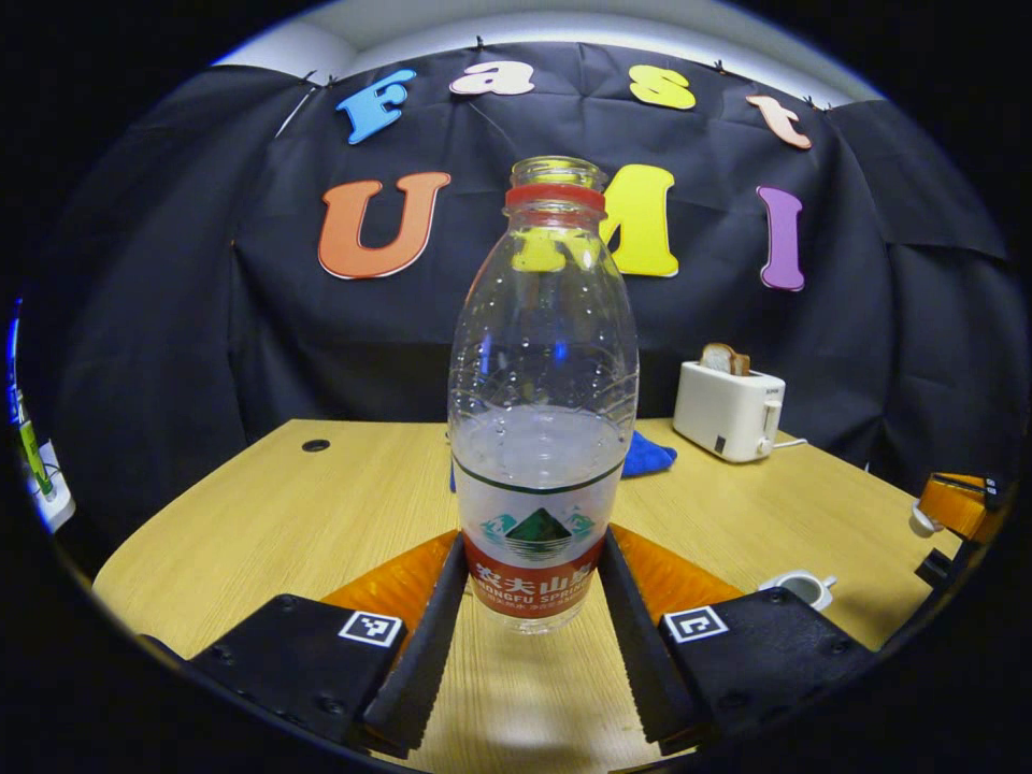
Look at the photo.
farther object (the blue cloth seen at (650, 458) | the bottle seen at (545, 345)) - the blue cloth
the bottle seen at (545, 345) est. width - 5.6 centimetres
